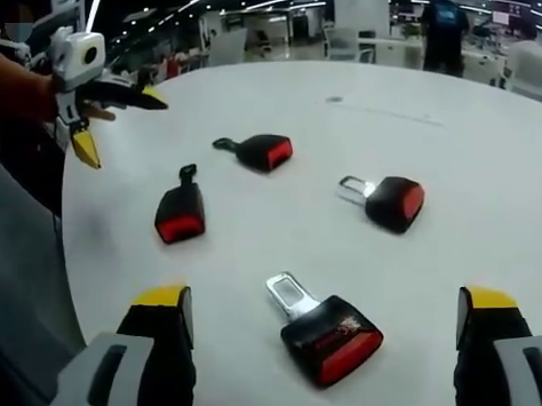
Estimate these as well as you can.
From where the picture was taken, the surface at (210, 373) is about 137 millimeters away.
The straight-line distance between the surface at (260, 323) and the surface at (365, 353) is 80 millimeters.
Going straight from the surface at (486, 135) to the surface at (210, 373) covers 530 millimeters.
The surface at (365, 353) has a depth from the camera of 114 millimeters.
The estimated depth of the surface at (486, 135) from the camera is 302 millimeters.
The estimated depth of the surface at (379, 352) from the camera is 126 millimeters.
